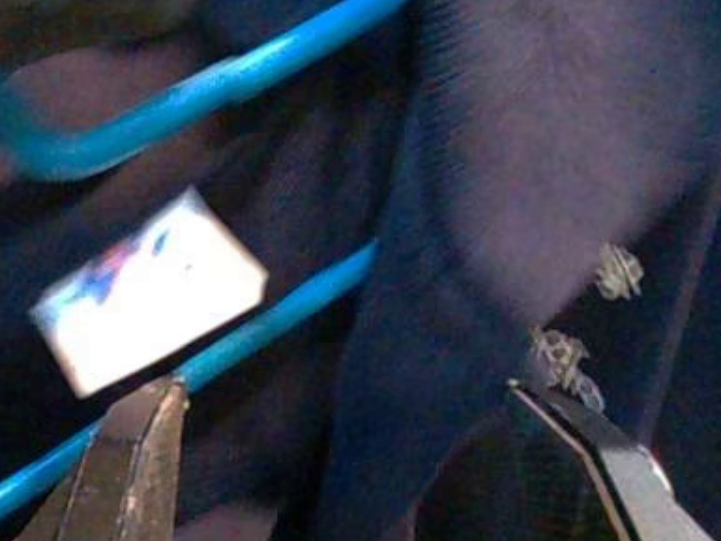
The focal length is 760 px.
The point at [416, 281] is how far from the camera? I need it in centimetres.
Its depth is about 11.4 centimetres.
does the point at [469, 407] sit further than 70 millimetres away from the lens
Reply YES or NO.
YES.
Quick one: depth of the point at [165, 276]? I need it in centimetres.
That's 13.0 centimetres.
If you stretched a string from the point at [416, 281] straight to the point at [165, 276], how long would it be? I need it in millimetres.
~45 millimetres
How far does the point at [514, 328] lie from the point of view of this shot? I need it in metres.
0.110 metres from the camera.
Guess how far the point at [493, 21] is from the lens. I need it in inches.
About 4.2 inches.
